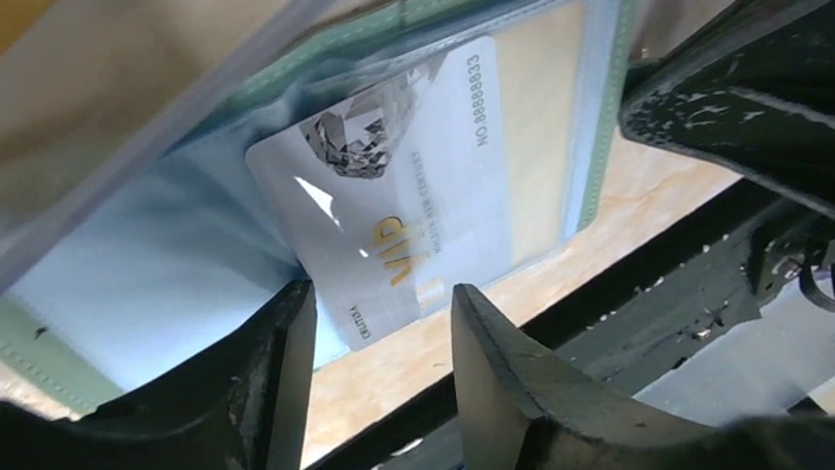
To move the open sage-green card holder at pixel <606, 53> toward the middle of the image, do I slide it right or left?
Left.
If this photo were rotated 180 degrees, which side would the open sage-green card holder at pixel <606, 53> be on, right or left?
Left.
